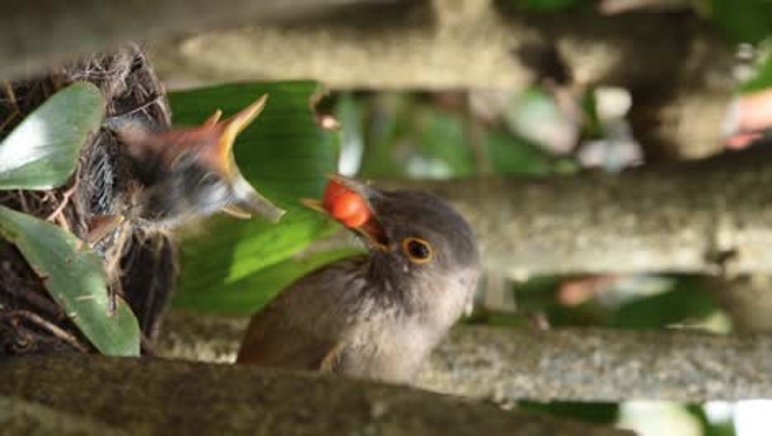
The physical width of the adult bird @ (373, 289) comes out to 6 cm.
